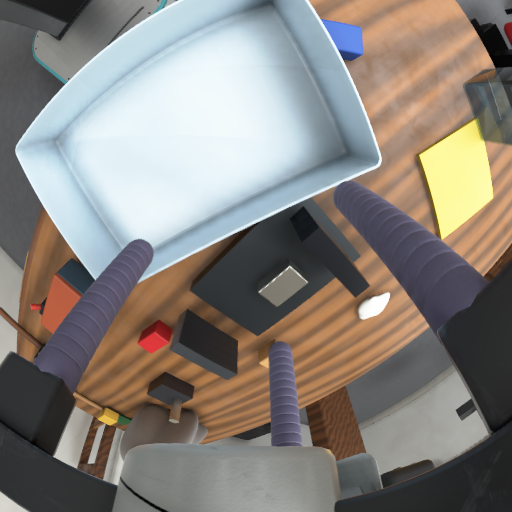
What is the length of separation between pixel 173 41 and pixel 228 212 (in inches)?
7.78

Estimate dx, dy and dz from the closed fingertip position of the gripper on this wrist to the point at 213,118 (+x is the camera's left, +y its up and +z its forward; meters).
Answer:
(0.042, 0.149, 0.077)

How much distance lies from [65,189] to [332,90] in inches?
11.77

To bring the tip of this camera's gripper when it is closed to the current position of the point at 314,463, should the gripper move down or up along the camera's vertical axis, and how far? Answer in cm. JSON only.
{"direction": "down", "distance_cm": 2.6}

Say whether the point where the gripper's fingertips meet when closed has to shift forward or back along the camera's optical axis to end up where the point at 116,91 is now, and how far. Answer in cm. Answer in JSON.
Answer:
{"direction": "forward", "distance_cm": 5.0}

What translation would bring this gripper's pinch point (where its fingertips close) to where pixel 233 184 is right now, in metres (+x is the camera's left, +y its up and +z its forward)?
(0.023, 0.086, 0.112)

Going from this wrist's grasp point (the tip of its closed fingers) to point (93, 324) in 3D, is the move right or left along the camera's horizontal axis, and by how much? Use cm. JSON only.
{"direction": "left", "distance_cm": 5.7}

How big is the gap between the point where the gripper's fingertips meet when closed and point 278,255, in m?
0.137

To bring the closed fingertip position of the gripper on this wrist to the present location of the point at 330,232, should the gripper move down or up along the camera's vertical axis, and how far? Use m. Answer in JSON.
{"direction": "up", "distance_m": 0.035}

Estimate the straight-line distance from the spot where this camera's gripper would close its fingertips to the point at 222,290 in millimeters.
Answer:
162

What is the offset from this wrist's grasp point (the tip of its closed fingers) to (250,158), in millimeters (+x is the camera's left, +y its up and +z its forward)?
(5, 111, 99)

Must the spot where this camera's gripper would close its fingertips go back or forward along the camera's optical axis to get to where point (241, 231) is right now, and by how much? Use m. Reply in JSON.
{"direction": "forward", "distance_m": 0.142}

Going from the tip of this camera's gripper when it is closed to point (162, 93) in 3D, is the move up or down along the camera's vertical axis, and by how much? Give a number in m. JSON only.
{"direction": "up", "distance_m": 0.177}

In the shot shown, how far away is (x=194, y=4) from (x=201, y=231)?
0.221 m

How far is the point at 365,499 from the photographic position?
2.1 cm

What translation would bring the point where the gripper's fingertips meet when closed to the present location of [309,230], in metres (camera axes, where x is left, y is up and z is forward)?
(-0.047, 0.031, 0.064)

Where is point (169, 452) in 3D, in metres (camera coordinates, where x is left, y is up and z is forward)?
(0.015, -0.035, 0.031)

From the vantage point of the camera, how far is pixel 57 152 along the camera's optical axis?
20.6 centimetres

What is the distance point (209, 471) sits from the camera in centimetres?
2.7

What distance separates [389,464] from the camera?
1.710 meters
